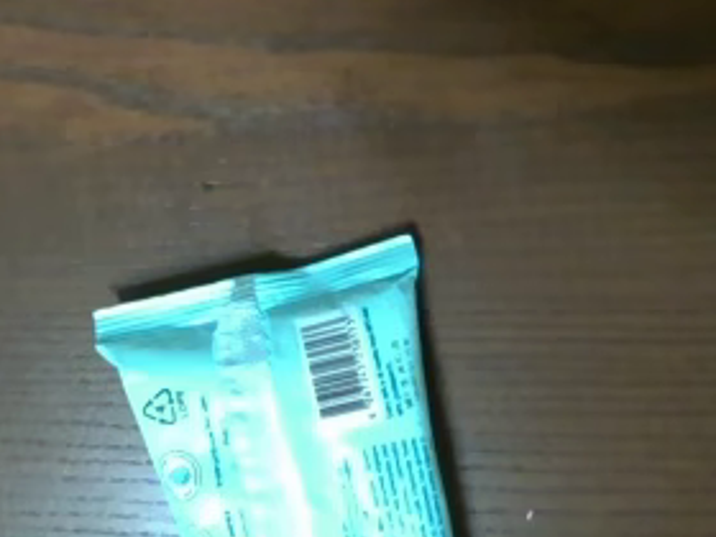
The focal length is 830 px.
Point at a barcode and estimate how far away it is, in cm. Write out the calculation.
Location: (331, 341)
Edge pixels: (325, 321), (348, 412)
Span in the image = √((348 - 325)² + (412 - 321)²) = 94 px
Physical span ≈ 2.3 cm
Depth = focal length × physical span / span in the image = 830 × 2.3 / 94 = 20.3 cm
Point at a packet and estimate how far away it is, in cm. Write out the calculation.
Location: (264, 359)
Edge pixels: (183, 536), (442, 488)
Span in the image = √((442 - 183)² + (536 - 488)²) = 263 px
Physical span ≈ 6.6 cm
Depth = focal length × physical span / span in the image = 830 × 6.6 / 263 = 20.8 cm
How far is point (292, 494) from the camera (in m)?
0.20
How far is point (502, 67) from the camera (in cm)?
21.2
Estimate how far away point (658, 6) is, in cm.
20.6
